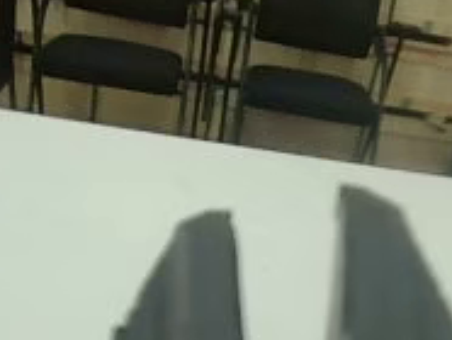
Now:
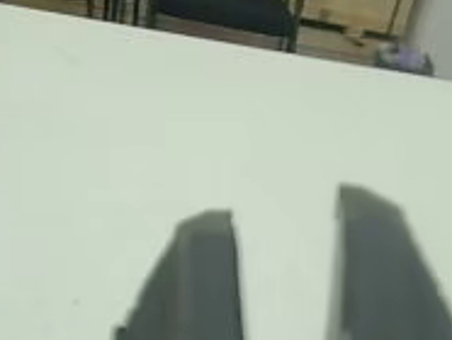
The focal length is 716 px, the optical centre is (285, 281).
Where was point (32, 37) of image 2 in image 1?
[152, 166]
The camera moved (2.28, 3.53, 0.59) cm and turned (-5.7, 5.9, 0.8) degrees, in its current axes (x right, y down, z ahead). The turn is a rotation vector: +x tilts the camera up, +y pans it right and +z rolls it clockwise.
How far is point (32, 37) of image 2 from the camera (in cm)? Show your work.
Match in image 1: (152, 166)
Lens distortion: small
Corrected for the turn = (152, 166) rotated by (5.7, -5.9, -0.8) degrees = (68, 90)
Disparity in y = 90 - 37 = 53 px
Pixels from centre = 90 - 281 = -191 px
Depth = (focal length * move down - pixels from centre * move ahead) / disparity = (716 * 3.53 - (-191) * 0.59) / 53 = (2527.48 - (-112.69)) / 53 = 2640.17 / 53 = 49.8 cm
